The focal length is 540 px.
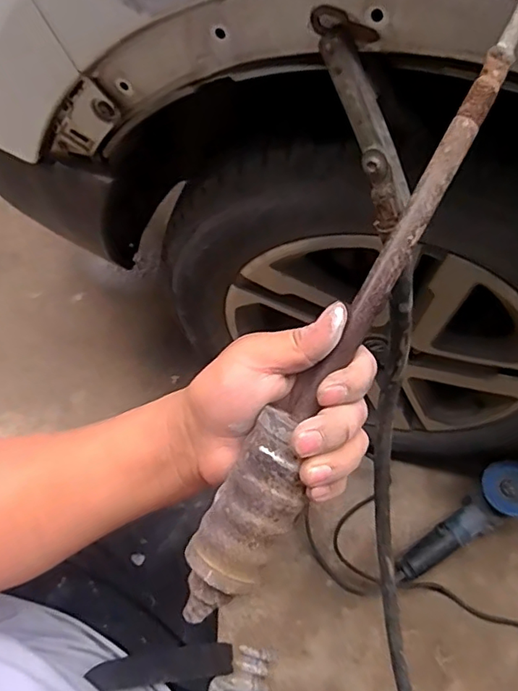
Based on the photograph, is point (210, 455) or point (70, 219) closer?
point (210, 455)

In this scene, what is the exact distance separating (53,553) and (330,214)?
417mm

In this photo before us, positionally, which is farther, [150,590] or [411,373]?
[411,373]

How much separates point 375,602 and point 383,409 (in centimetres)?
50.5

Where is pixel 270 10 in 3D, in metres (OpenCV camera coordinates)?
(0.010, -0.253, 0.422)

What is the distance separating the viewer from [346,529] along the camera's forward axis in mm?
1035

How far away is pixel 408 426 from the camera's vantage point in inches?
38.72

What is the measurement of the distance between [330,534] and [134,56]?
2.826ft

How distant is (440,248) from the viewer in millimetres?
608

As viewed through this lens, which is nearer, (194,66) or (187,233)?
(194,66)

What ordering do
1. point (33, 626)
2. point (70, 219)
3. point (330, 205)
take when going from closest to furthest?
point (33, 626) < point (330, 205) < point (70, 219)

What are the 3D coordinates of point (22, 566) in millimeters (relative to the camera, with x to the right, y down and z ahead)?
(-164, 156, 380)

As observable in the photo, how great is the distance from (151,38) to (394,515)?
0.910m

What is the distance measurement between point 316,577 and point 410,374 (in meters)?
0.443

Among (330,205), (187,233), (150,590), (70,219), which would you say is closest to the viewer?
(150,590)

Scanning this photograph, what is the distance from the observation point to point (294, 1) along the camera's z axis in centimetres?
40.9

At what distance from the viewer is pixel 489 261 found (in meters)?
0.589

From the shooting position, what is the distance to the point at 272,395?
319 millimetres

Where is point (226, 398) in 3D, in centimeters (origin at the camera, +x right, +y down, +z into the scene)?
(-1.8, 3.1, 31.0)

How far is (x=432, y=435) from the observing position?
3.200ft

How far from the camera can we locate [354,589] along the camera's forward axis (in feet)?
3.233

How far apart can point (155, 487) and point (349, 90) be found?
0.334 metres

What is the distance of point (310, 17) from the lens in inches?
16.50
